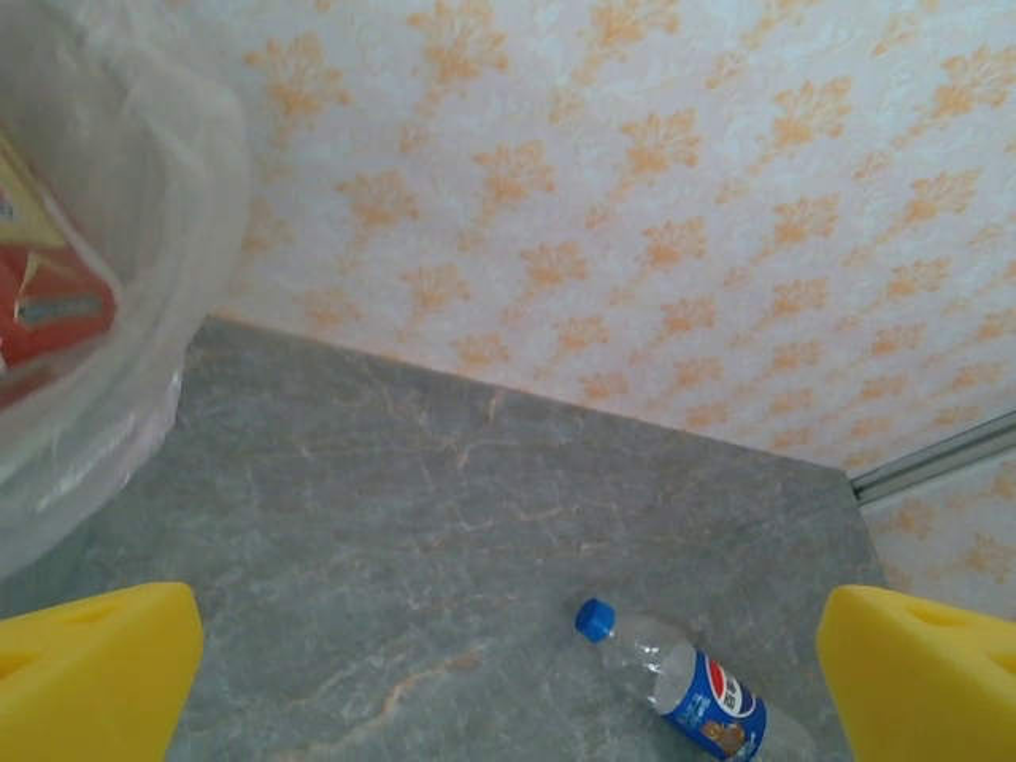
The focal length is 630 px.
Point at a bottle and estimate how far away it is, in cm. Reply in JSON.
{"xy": [654, 662], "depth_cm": 49.1}
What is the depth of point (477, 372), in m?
0.601
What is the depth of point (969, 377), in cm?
66.5
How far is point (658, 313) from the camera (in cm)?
54.5
